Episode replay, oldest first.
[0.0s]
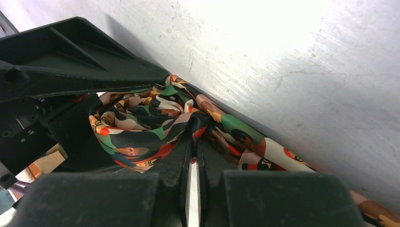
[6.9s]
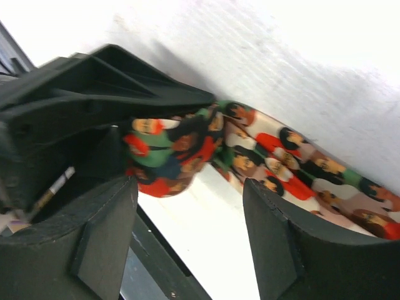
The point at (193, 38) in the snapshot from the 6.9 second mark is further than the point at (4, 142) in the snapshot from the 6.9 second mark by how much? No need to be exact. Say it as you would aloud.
seven centimetres

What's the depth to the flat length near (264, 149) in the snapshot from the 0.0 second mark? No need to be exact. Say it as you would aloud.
ten centimetres

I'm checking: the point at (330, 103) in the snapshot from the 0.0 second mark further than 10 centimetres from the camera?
no

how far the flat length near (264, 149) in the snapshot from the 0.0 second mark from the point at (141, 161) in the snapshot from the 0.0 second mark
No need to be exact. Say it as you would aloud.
seven centimetres

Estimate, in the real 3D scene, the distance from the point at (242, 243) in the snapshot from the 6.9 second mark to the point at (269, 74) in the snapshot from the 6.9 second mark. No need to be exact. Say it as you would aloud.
fifteen centimetres

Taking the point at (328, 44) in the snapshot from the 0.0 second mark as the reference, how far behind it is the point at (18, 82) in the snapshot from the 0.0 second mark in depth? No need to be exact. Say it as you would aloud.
four centimetres

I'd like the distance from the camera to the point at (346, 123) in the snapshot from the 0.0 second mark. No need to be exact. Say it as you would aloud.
eight centimetres

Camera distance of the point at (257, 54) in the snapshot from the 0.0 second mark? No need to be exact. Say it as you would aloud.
nine centimetres

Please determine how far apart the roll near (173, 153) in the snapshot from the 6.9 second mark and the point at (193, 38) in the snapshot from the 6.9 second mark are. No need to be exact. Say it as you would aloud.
eight centimetres

